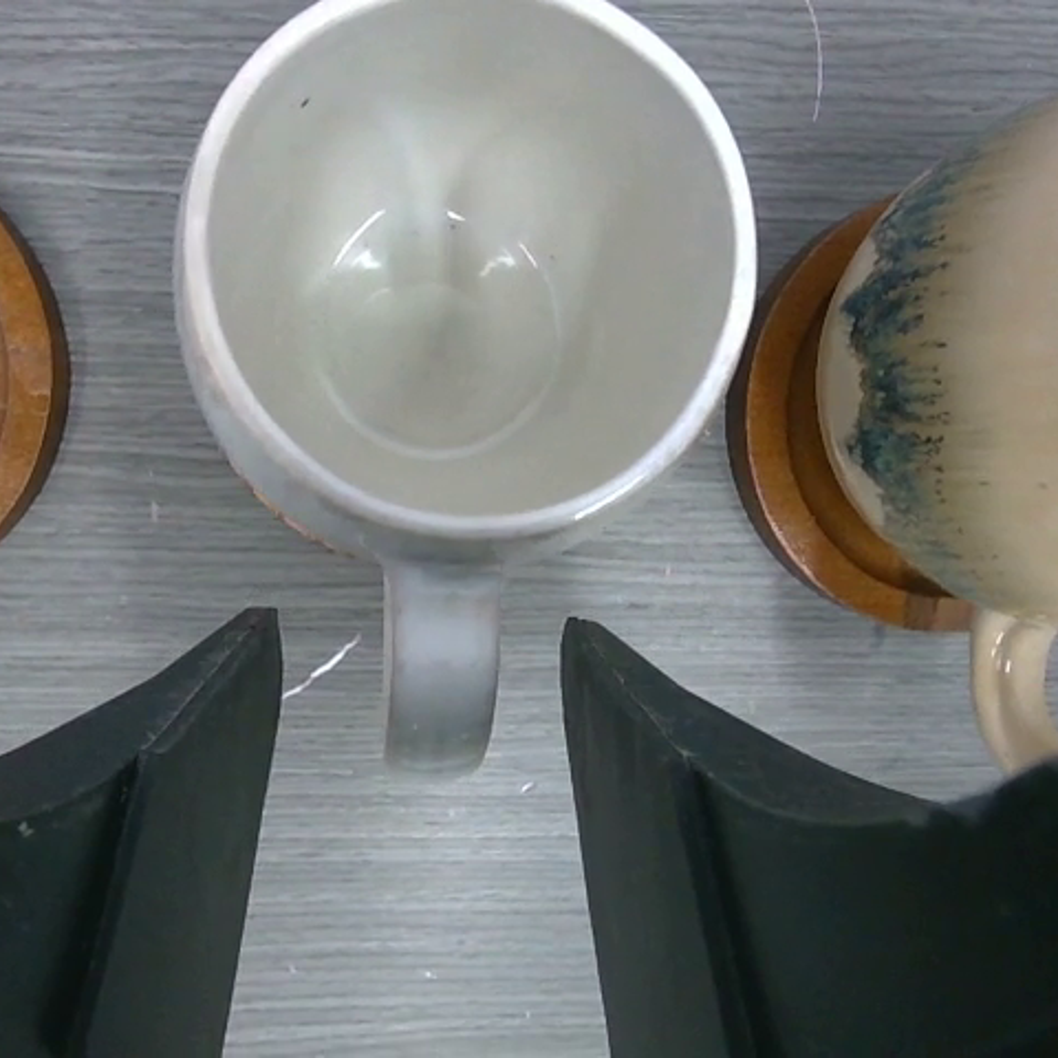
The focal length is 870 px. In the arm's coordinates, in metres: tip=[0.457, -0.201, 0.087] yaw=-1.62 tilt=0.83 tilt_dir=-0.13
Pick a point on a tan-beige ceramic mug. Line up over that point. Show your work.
Tan-beige ceramic mug: at (975, 373)
Where the gripper would land: (417, 630)
Offset right in the picture ≈ 0.085 m
Offset up in the picture ≈ 0.044 m
Picture right, in the arm's axes = (cos(yaw), sin(yaw)) = (cos(-1.62), sin(-1.62)) = (-0.049, -0.999)
Picture up, in the arm's axes = (-sin(yaw), cos(yaw)) = (0.999, -0.049)
Move = offset right × picture right + offset up × picture up = 0.085 × (-0.049, -0.999) + 0.044 × (0.999, -0.049) = (0.040, -0.087) m
Goal = tip + move = (0.457, -0.201) + (0.040, -0.087) = (0.497, -0.288) m
Length of the move = √(0.040² + (-0.087)²) = 0.096 m
Lined up to begin with (within 0.02 m)? 0.096 ≥ 0.02, so no
